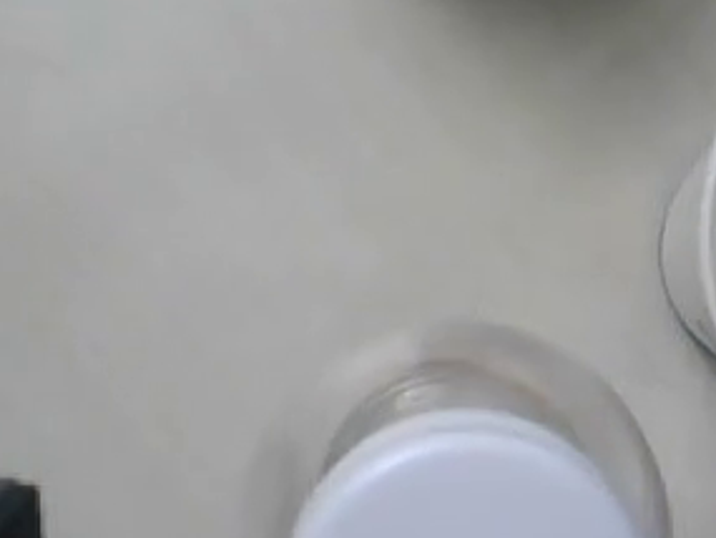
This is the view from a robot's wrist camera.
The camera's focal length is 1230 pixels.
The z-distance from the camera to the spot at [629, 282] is 28 cm.
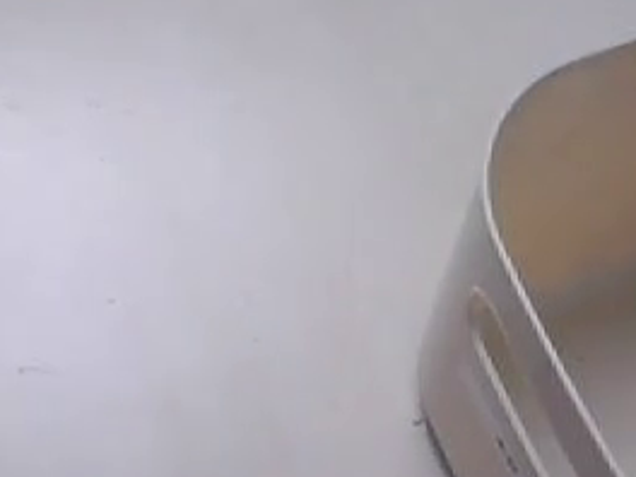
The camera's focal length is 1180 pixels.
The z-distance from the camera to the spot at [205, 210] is 47 cm.
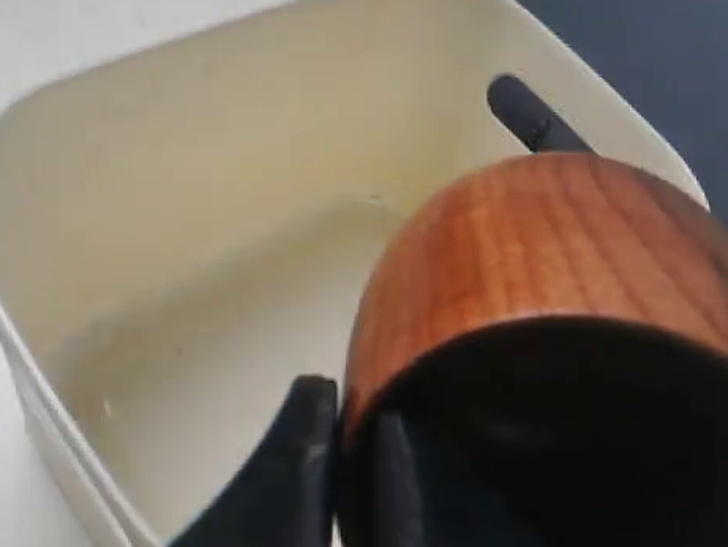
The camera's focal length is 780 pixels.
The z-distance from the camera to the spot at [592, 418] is 14 cm.
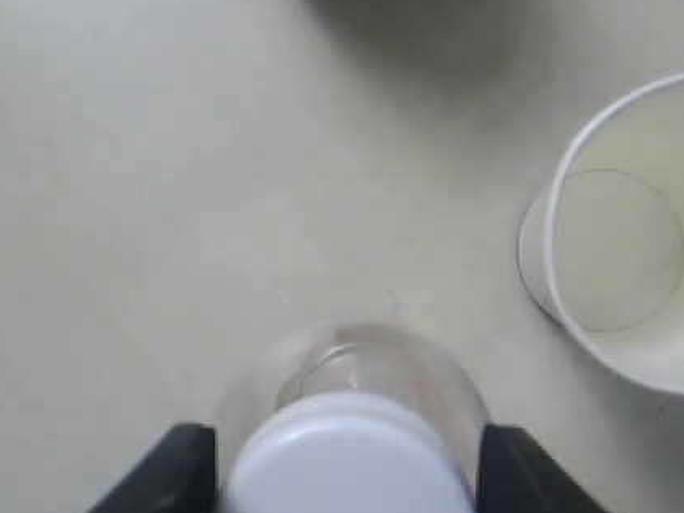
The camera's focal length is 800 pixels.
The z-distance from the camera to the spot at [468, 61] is 27 cm.
